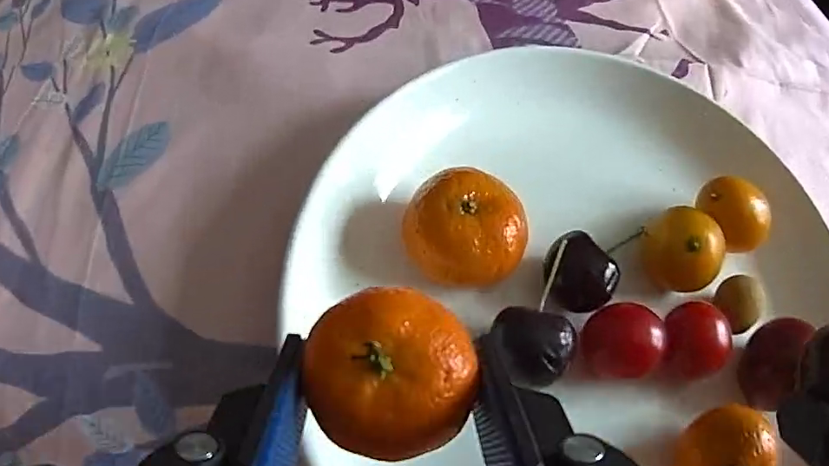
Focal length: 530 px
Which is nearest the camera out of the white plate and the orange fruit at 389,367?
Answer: orange fruit
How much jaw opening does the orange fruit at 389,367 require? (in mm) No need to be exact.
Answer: 37
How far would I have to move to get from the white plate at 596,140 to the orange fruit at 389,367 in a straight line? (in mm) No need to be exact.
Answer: 179
